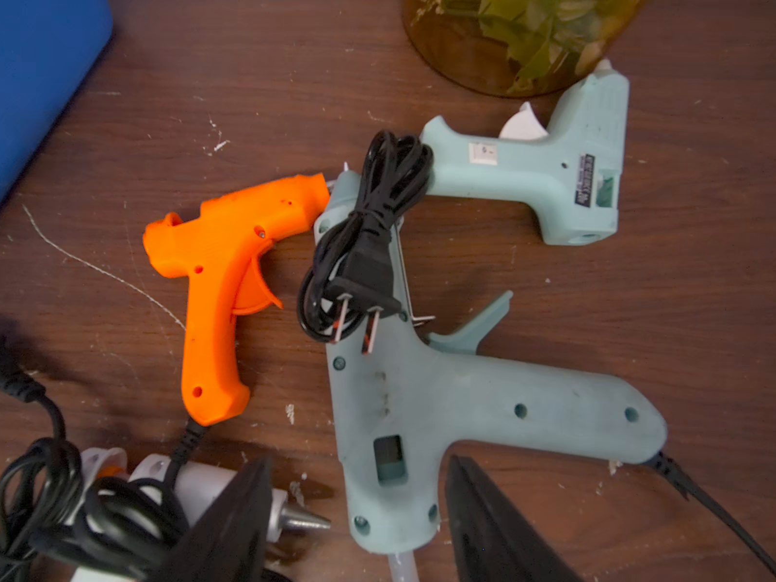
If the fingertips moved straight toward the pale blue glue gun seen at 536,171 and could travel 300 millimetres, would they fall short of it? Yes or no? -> no
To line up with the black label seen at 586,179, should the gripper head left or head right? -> right
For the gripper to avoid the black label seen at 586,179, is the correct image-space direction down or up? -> down
